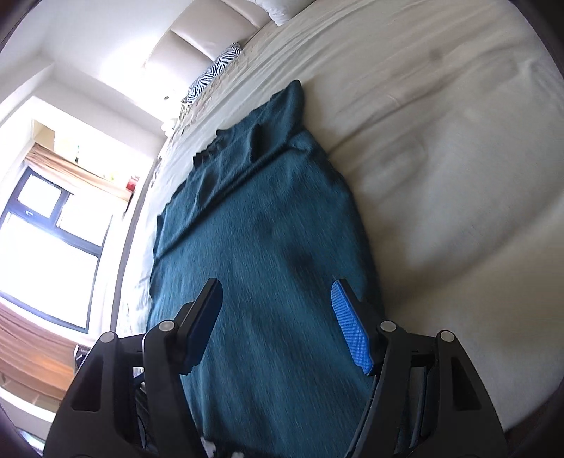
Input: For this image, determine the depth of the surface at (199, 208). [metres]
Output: Its depth is about 0.385 m.
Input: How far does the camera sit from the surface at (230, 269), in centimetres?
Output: I'd estimate 27.7 cm.
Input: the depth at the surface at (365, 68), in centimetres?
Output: Maybe 23.6 cm.
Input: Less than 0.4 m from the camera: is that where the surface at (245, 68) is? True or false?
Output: False.
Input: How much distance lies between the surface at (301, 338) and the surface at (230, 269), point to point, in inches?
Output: Roughly 5.5 in in a straight line.
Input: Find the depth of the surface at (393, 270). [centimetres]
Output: Approximately 14.6 cm.
